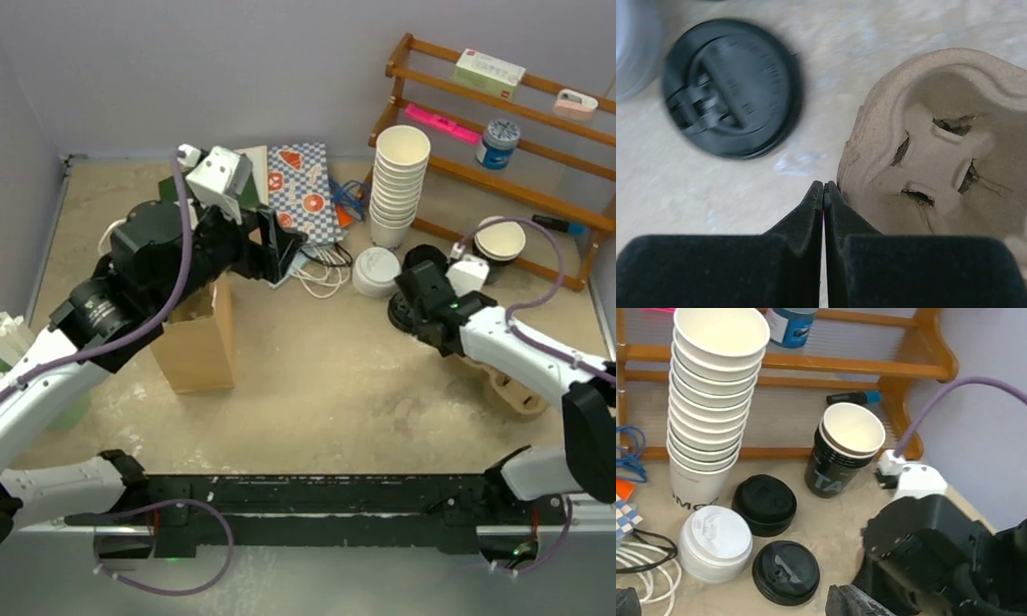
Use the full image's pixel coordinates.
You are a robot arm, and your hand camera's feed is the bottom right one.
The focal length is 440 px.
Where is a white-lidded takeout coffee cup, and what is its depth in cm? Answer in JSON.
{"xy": [715, 543], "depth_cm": 53.7}
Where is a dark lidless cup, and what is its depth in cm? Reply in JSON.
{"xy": [845, 447], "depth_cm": 56.8}
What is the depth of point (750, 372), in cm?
41.4
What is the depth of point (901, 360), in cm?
76.8
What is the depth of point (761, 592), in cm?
56.8
